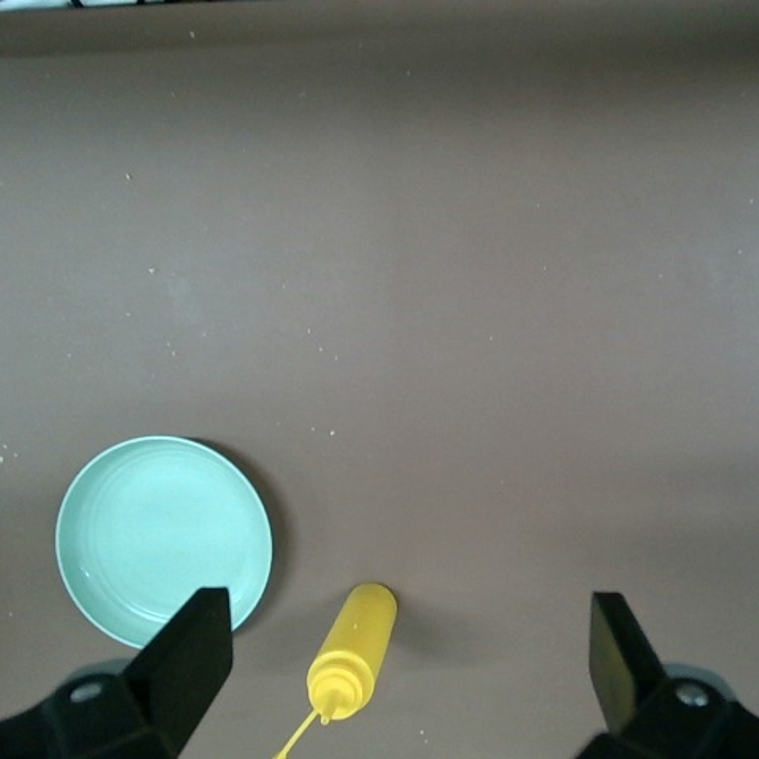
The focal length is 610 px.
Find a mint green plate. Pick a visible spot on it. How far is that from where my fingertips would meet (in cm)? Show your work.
Where the fingertips would meet: pixel (417, 604), depth ≈ 16.4 cm
Mint green plate: pixel (160, 521), depth ≈ 56.6 cm
Ahead = object depth − fingertip depth = 56.6 − 16.4 = 40.2 cm
Right of the fingertips ≈ -26.6 cm
Down from the fingertips ≈ 6.9 cm
Distance = √(ahead² + right² + down²) = √(40.2² + (-26.6)² + 6.9²) = 48.7 cm
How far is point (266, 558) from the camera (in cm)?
55.3
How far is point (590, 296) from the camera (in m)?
0.546
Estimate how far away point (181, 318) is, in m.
0.562
